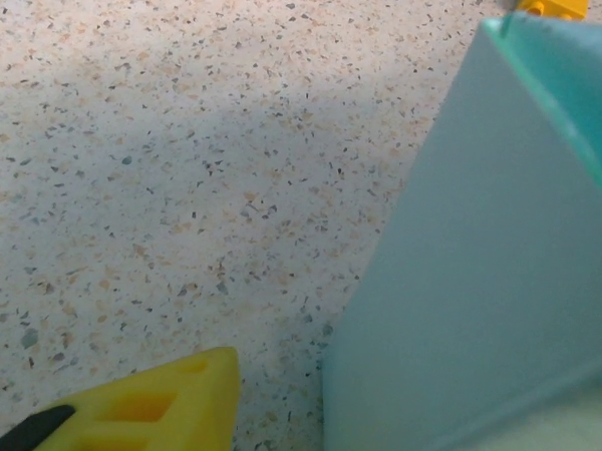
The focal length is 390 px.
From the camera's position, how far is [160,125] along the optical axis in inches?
5.70

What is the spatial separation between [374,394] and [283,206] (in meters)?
0.079

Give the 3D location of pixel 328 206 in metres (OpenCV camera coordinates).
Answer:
(0.010, -0.007, 0.143)

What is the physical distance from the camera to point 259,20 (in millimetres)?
177

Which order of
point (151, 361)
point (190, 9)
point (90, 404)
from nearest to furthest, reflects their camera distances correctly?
point (90, 404), point (151, 361), point (190, 9)

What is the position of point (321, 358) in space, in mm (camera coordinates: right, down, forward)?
(6, 41, 120)

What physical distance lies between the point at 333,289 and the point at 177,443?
3.19 inches

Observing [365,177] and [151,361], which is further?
[365,177]

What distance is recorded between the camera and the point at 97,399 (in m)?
0.066

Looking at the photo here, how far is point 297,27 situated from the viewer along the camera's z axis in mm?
179

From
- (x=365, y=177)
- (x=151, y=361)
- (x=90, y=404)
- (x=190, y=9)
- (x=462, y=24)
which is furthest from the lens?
(x=462, y=24)

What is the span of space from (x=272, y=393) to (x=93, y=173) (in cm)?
9.3

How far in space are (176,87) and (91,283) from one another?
0.081 meters

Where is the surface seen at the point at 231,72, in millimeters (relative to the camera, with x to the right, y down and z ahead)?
(-29, -63, 161)

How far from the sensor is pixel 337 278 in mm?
132

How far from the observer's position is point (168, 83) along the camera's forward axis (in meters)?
0.153

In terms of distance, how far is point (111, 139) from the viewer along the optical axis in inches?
5.47

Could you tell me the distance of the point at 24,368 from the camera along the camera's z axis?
4.15 inches

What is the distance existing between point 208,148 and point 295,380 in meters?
0.086

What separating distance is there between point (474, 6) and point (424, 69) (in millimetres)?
65

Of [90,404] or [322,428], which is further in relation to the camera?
[322,428]

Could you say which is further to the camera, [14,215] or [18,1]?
[18,1]

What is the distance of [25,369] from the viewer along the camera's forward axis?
10.5cm
